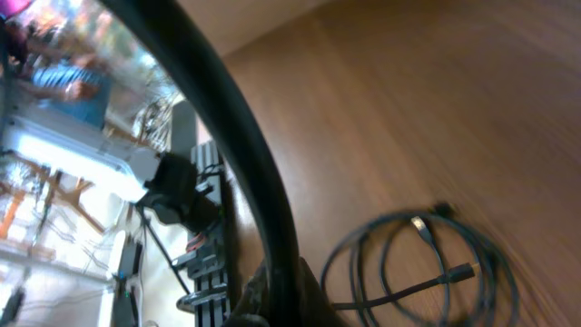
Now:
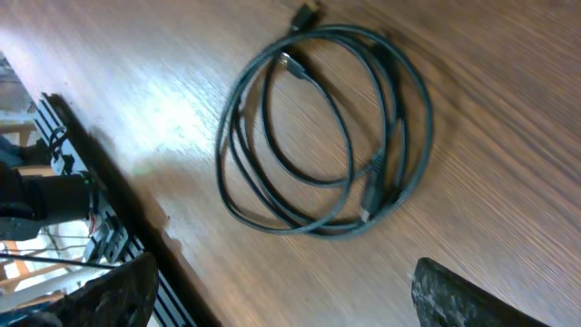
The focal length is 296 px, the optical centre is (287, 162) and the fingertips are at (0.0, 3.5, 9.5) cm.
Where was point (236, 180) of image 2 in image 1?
[340, 277]
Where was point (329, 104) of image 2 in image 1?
[442, 271]
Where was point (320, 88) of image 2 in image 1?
[438, 257]
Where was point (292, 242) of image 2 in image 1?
out of view
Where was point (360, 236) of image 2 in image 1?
out of view
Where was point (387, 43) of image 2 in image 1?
[499, 255]
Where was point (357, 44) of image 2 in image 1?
[477, 245]
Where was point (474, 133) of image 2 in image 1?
out of view
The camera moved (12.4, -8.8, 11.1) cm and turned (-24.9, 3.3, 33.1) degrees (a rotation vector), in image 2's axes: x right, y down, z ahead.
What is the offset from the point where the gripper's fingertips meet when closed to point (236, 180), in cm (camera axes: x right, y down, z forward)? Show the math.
Match in image 1: (340, 277)
Lens distortion: small
Corrected for the turn = (340, 277) rotated by (24.9, -3.3, -33.1) degrees = (337, 110)
Parallax in x = 337 - 236 = 101 px
Pixels from centre = 337 - 287 = 50 px
Depth = (focal length · move right - pixels from centre · move ahead) / parallax = (296 · 12.4 - 50 · 11.1) / 101 = (3670.4 - 555) / 101 = 3115.4 / 101 = 30.8 cm
Right of the camera = (x - centre x) · depth / focal length = (236 - 287) · 30.8 / 296 = -5.3 cm
Down from the camera = (y - centre y) · depth / focal length = (180 - 162) · 30.8 / 296 = 1.9 cm
Offset = (right, down, depth) - fingertips = (-5.3, 1.9, 30.8) - (0.0, 3.5, 9.5) = (-5.3, -1.6, 21.3) cm
Would the fingertips close on that exact spot? no
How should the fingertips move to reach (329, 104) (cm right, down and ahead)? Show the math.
Match in image 1: (442, 271)
Lens distortion: small
Corrected for the turn = (442, 271) rotated by (24.9, -3.3, -33.1) degrees = (419, 50)
Parallax in x = 419 - 329 = 90 px
Pixels from centre = 419 - 287 = 132 px
Depth = (focal length · move right - pixels from centre · move ahead) / parallax = (296 · 12.4 - 132 · 11.1) / 90 = (3670.4 - 1465.2) / 90 = 2205.2 / 90 = 24.5 cm
Right of the camera = (x - centre x) · depth / focal length = (329 - 287) · 24.5 / 296 = 3.5 cm
Down from the camera = (y - centre y) · depth / focal length = (104 - 162) · 24.5 / 296 = -4.8 cm
Offset = (right, down, depth) - fingertips = (3.5, -4.8, 24.5) - (0.0, 3.5, 9.5) = (3.5, -8.3, 15.0) cm
Would the fingertips close on that exact spot? no
